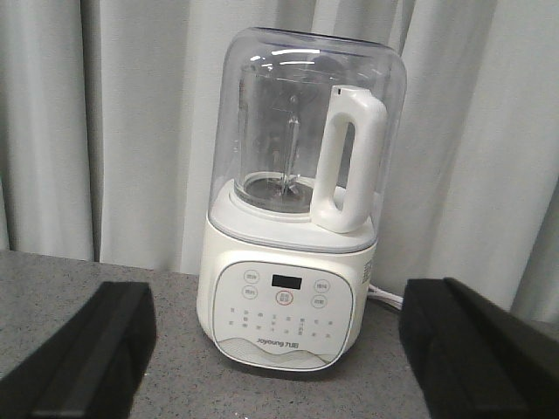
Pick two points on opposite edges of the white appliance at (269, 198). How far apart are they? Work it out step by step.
Real size ≈ 20.6 cm
Edges: (211, 191), (379, 212)
Size in pixels = √((379 - 211)² + (212 - 191)²) = 169 px
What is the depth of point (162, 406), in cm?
44.4
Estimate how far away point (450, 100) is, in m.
0.576
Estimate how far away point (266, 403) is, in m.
0.461
